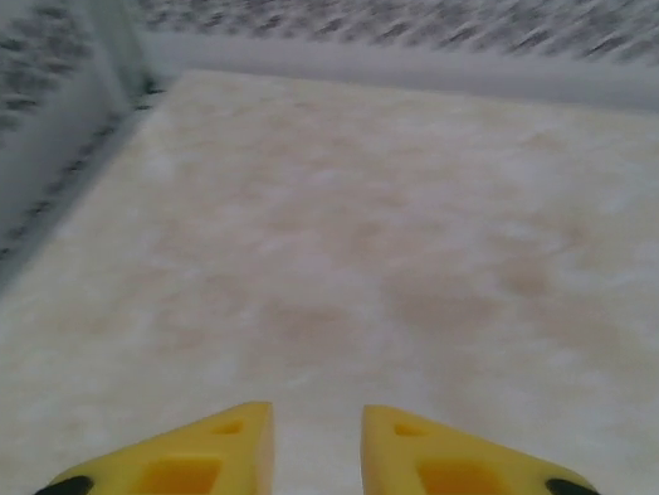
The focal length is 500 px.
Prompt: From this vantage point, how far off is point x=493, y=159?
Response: 407 mm

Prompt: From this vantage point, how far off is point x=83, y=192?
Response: 437 mm

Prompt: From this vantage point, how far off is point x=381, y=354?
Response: 303 mm

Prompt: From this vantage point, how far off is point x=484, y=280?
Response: 333 mm

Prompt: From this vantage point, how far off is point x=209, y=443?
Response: 73 mm

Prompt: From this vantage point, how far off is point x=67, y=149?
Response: 478 mm

